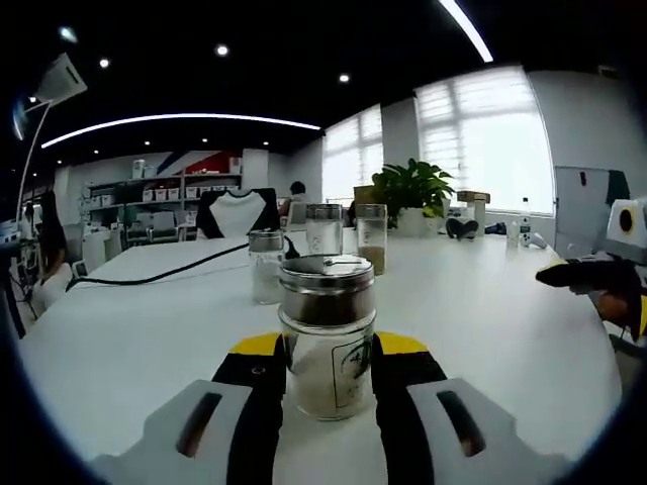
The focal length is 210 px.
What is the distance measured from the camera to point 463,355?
0.131 metres

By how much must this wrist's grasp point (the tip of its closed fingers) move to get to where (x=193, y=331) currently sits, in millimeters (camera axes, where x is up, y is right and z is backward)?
(-40, -133, -41)

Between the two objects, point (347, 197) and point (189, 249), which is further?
point (347, 197)

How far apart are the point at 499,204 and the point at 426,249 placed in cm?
190.2

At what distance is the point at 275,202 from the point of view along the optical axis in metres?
1.104

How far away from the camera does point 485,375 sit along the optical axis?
10.0cm

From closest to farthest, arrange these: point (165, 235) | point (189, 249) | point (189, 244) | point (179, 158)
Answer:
point (189, 249) < point (189, 244) < point (165, 235) < point (179, 158)

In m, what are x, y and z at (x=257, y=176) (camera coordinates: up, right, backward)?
(1.573, -1.762, -4.790)

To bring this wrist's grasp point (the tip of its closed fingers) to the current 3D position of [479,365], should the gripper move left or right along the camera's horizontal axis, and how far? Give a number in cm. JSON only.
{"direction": "right", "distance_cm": 11.9}

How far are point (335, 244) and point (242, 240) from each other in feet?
2.145

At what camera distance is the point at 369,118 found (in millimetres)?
3070

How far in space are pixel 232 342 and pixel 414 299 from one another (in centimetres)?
22.1

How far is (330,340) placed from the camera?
0.082 m

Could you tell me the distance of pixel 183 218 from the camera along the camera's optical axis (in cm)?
375.9

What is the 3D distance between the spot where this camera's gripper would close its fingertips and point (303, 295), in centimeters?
4.9

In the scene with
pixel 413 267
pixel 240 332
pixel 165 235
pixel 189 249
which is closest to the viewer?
pixel 240 332

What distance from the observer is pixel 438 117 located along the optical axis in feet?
6.894

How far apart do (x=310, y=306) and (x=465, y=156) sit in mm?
2625

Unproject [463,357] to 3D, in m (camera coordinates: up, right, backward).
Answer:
(-0.094, 0.109, -0.128)

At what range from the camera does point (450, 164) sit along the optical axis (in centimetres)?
211.6

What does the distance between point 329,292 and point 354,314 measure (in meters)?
0.015

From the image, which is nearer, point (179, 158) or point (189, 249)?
point (189, 249)

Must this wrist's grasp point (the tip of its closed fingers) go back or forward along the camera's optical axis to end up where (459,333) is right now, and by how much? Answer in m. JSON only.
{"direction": "forward", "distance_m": 0.038}

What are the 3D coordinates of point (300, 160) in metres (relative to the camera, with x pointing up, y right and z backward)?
(1.998, -0.717, -4.953)

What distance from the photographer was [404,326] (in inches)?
7.51

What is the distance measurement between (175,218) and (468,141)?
16.981 feet

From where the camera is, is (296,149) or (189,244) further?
(296,149)
